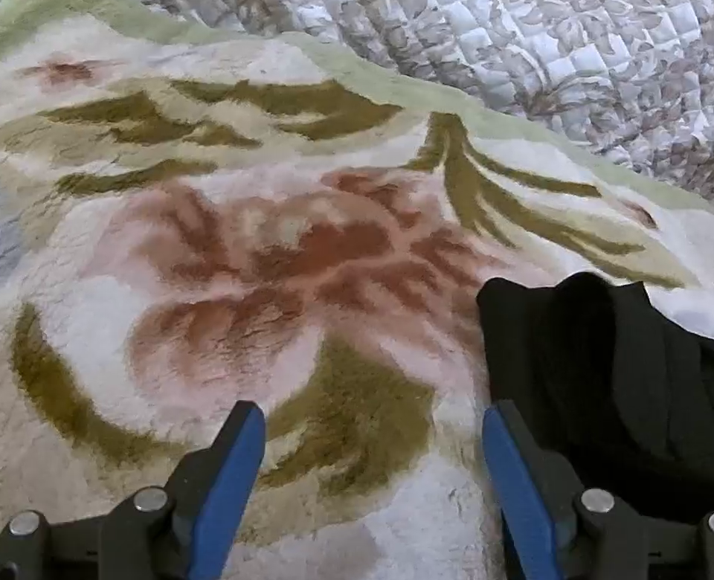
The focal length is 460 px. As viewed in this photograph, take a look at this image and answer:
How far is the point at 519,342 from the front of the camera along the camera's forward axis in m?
0.195

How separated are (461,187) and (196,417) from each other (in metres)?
0.245

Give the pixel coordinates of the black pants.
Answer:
(631, 395)

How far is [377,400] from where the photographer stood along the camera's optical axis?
0.174 meters

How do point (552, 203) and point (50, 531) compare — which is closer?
point (50, 531)

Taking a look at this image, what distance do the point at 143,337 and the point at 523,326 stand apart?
0.166 metres

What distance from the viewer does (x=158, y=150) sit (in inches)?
8.73

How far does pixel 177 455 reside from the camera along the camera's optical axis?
0.141 m

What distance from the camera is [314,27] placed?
1.298 feet

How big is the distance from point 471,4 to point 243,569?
481mm

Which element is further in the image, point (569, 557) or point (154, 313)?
point (154, 313)

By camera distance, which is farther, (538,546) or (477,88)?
(477,88)

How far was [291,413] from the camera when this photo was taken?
165 mm

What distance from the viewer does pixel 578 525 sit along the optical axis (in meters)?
0.068

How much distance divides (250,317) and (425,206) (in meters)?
0.135

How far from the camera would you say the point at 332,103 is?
33.1 centimetres

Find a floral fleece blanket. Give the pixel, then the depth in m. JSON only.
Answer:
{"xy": [153, 262], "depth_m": 0.192}

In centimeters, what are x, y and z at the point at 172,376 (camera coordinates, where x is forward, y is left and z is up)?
(16.4, 7.1, -3.3)

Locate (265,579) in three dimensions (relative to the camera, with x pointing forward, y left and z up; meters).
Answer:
(0.119, 0.029, -0.090)
